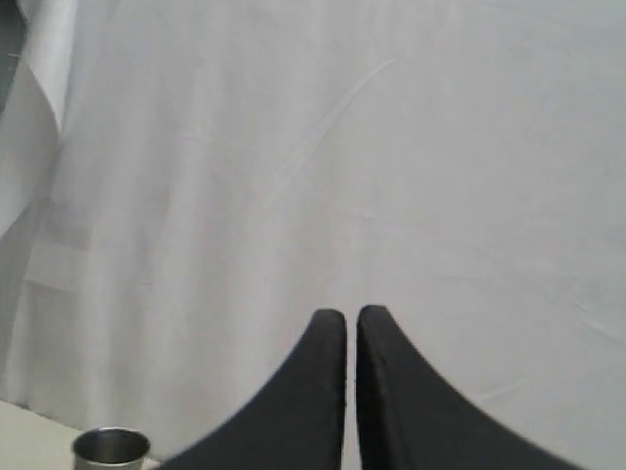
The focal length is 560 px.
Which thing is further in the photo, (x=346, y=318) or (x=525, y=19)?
(x=525, y=19)

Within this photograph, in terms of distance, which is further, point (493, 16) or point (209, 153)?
point (209, 153)

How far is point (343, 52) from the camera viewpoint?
0.830 metres

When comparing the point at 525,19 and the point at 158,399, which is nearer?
the point at 525,19

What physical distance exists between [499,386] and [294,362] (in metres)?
0.771

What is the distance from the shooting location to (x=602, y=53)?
28.73 inches

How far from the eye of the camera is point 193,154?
0.891 meters

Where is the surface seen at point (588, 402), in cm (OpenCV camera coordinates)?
(37.0, 22.5, 75.5)

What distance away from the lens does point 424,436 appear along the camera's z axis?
2.67 inches

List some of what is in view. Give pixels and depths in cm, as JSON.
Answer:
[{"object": "white curtain", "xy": [423, 137], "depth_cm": 80.3}]

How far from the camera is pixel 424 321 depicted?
81.3cm

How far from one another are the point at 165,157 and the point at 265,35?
25.0cm

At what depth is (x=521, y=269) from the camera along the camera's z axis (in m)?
0.774

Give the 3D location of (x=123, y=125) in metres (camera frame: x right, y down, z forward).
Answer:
(-0.308, -0.178, 0.918)

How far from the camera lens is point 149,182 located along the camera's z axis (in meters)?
0.910

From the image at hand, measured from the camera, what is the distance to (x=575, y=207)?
75.0cm

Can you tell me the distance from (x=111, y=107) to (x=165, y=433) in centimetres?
53.3

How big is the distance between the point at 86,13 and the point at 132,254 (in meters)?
0.406
